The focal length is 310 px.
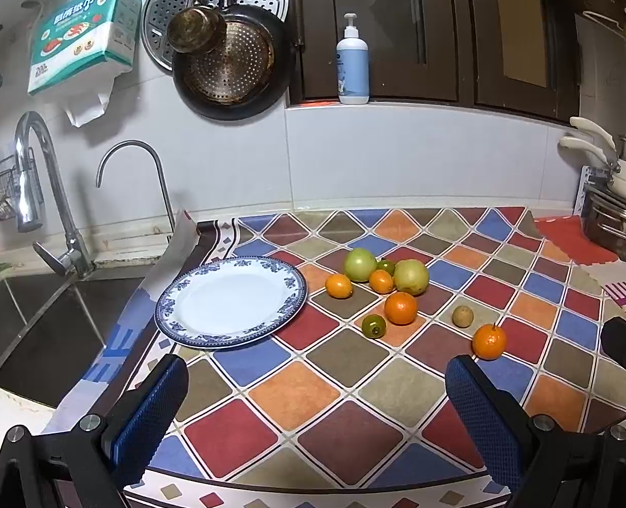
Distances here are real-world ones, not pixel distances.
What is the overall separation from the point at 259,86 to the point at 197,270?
0.331 metres

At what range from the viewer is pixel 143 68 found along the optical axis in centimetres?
47.3

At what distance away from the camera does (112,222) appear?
62.9cm

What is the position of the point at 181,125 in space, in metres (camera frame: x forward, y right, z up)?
(0.538, -0.258, 0.254)

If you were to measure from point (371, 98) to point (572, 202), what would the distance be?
59.0 cm

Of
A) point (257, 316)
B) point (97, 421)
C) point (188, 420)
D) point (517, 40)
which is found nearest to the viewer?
point (97, 421)

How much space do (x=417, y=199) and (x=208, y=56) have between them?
1.603 feet

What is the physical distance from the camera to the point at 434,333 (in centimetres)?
34.4

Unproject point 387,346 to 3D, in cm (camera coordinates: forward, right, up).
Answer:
(33.3, 8.4, -10.4)

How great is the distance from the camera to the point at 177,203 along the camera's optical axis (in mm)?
615

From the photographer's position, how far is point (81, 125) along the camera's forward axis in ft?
1.531

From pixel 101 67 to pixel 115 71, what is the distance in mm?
39

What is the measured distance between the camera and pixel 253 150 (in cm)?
57.0

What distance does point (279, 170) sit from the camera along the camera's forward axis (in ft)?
1.934

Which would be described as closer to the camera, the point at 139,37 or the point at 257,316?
the point at 257,316

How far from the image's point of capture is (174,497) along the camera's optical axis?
0.178 meters

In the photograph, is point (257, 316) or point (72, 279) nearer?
point (257, 316)

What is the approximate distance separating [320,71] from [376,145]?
19.5 centimetres

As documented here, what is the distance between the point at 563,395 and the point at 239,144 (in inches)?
25.16

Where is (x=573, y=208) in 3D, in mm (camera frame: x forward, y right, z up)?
(600, 679, 130)

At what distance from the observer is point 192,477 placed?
0.198 metres

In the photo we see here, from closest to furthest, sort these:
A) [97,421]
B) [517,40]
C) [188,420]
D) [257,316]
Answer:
[97,421], [188,420], [257,316], [517,40]

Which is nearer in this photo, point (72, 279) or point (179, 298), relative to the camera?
point (179, 298)
